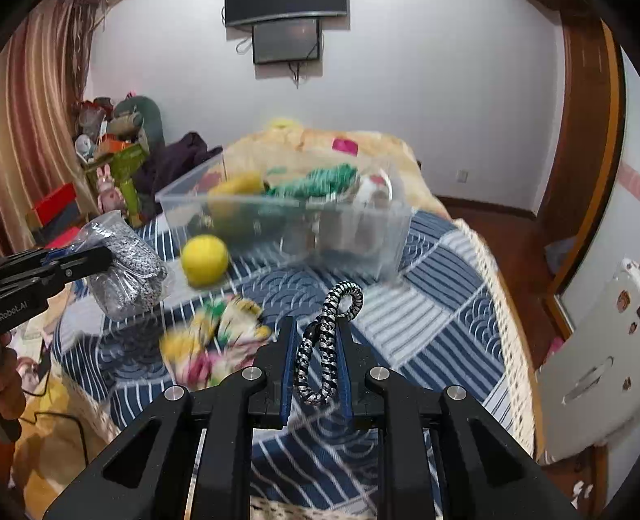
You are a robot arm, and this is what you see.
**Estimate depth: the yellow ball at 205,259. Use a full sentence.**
The yellow ball at 205,259 has a depth from the camera of 20.9 centimetres.

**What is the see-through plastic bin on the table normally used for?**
It is normally used for storing and carrying loose items.

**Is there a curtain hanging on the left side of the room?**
Yes, a striped curtain hangs on the left.

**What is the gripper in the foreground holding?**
A black and white braided rope loop

